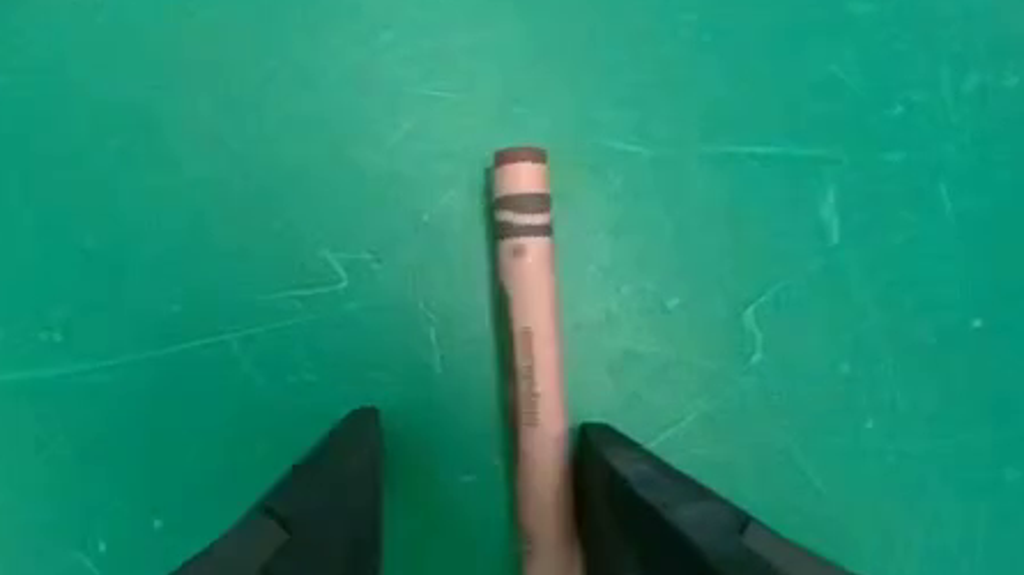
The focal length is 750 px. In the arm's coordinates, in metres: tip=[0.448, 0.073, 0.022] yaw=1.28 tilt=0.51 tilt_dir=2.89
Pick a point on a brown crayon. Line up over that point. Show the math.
Brown crayon: at (523, 307)
Going straight down, the gripper lands at: (481, 457)
Offset right in the image ≈ 0.005 m
Offset up in the image ≈ 0.020 m
Image right, in the arm's axes = (cos(yaw), sin(yaw)) = (cos(1.28), sin(1.28)) = (0.287, 0.958)
Image up, in the arm's axes = (-sin(yaw), cos(yaw)) = (-0.958, 0.287)
Move = offset right · image right + offset up · image up = 0.005 · (0.287, 0.958) + 0.020 · (-0.958, 0.287) = (-0.018, 0.011) m
Target = tip + move = (0.448, 0.073) + (-0.018, 0.011) = (0.430, 0.084) m
Length of the move = √((-0.018)² + 0.011²) = 0.021 m
Lined up to begin with (within 0.02 m)? 0.021 ≥ 0.02, so no
